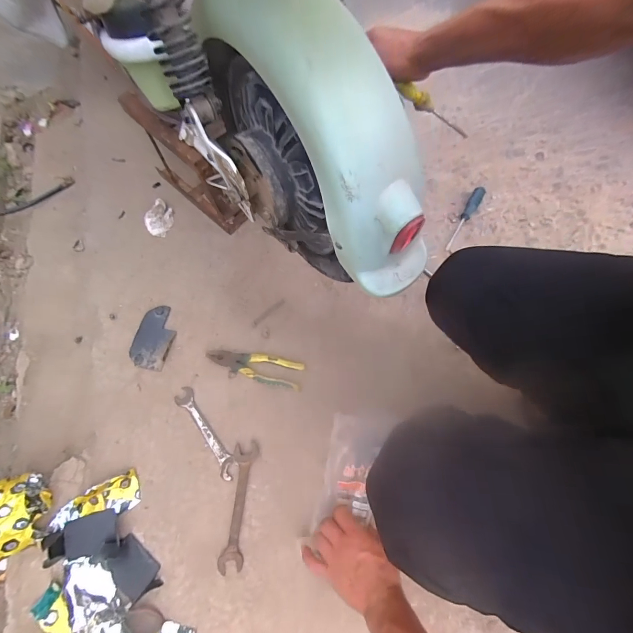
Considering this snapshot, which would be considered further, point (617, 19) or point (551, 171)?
point (551, 171)

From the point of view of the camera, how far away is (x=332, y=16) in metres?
0.304

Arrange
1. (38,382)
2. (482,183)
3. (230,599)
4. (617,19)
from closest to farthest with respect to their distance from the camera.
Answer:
1. (617,19)
2. (230,599)
3. (38,382)
4. (482,183)

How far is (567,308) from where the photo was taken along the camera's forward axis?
40.9 cm

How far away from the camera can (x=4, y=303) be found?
2.581ft

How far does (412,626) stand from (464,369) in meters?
0.404

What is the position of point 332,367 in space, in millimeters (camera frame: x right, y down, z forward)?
(32, 105, 698)

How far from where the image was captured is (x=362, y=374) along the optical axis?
0.690m

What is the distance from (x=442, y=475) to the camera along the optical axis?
35.9 cm

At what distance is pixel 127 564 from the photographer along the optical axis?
1.827 ft

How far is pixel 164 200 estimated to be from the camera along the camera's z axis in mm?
847

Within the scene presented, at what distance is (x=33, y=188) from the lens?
0.930 m

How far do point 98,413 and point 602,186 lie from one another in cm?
127.4

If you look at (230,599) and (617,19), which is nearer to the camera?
(617,19)

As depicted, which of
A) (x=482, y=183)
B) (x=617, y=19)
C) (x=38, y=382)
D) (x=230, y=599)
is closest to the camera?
(x=617, y=19)

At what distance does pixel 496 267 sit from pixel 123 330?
0.708m

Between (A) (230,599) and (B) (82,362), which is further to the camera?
(B) (82,362)

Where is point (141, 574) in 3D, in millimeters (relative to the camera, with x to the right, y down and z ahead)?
(-285, 421, 552)

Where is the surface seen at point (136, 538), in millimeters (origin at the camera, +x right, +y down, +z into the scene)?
(-306, 376, 574)

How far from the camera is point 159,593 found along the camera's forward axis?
0.542 meters

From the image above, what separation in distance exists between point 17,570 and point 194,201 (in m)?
0.792

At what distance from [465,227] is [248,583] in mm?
835

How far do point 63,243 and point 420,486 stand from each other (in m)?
0.944
